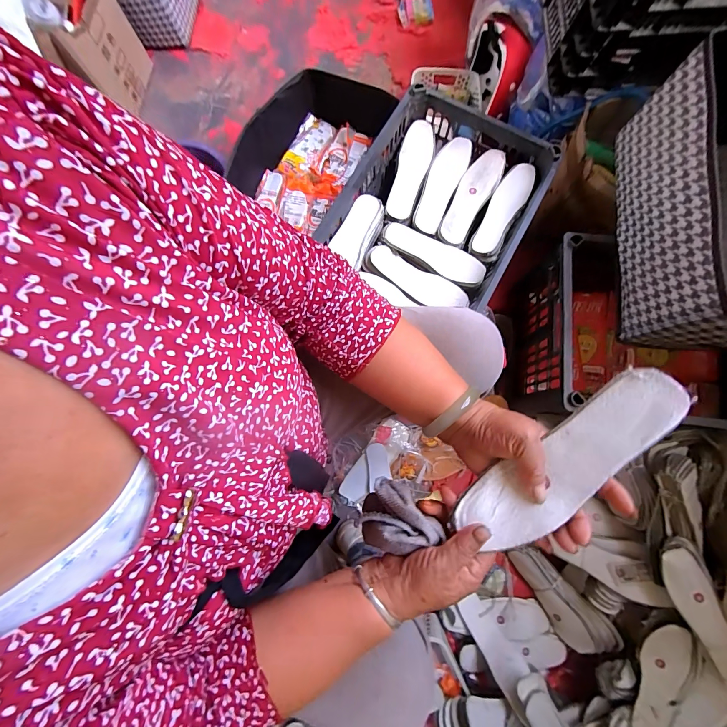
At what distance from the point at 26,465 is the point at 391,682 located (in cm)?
37.6

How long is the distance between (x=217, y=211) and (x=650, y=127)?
718 millimetres

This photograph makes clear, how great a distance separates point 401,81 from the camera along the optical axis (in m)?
1.017

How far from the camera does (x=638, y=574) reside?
633mm

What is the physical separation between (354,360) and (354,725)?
0.342m

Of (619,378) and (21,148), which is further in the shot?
(619,378)

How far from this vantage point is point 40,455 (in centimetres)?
14.3

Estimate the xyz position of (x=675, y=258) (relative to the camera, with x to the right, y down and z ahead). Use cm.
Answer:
(45.6, -15.3, 47.6)

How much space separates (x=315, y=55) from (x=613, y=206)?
3.358 feet

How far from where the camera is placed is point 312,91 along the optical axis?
2.785 feet

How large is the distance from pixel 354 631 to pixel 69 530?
9.57 inches

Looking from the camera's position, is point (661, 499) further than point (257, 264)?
Yes

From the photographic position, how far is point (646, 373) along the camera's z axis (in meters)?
0.262

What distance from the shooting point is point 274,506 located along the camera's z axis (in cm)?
26.1

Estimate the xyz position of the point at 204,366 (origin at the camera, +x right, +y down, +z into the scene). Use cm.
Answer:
(-9.9, 0.2, 20.4)

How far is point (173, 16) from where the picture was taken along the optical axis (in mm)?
1008

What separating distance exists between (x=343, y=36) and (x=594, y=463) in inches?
58.74

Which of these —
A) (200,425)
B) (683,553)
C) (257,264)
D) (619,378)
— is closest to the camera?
(200,425)

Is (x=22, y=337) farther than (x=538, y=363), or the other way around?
(x=538, y=363)

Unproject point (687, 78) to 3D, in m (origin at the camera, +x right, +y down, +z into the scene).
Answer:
(0.477, -0.419, 0.480)

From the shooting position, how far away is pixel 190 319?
0.650ft

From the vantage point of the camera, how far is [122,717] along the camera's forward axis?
206 millimetres

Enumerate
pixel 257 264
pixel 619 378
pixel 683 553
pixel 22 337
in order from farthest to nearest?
pixel 683 553 → pixel 619 378 → pixel 257 264 → pixel 22 337
